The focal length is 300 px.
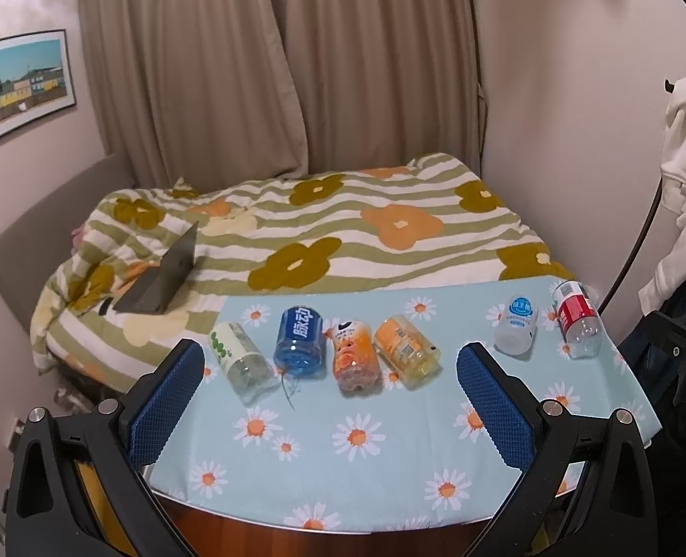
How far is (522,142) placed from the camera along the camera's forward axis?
3.380ft

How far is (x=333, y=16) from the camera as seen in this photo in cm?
105.3

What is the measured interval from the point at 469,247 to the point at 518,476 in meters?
0.733

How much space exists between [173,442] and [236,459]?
0.095 metres

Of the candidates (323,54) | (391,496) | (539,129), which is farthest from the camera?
(323,54)

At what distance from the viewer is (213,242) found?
1.099 meters

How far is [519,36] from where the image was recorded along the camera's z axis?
73.1cm

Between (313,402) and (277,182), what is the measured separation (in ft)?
4.237

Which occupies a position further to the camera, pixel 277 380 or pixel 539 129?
pixel 539 129

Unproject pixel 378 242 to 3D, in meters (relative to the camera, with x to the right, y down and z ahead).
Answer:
(0.114, -0.115, 0.970)

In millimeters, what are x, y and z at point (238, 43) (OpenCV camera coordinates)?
(-510, -1155, 1083)

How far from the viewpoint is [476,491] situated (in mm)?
256

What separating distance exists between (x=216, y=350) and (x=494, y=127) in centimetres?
151.2

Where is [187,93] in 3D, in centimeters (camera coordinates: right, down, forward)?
(-87.4, -103.4, 129.7)

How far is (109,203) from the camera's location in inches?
39.62

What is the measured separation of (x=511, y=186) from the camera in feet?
3.999

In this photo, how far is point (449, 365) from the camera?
404mm

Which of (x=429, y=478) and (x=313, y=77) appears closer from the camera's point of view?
(x=429, y=478)

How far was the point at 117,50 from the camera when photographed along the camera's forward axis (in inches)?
39.90

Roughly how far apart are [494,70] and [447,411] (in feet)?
4.731

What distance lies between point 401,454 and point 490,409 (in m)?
0.281

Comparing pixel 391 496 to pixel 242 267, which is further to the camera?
pixel 242 267

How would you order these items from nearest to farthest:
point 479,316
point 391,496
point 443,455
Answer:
1. point 391,496
2. point 443,455
3. point 479,316
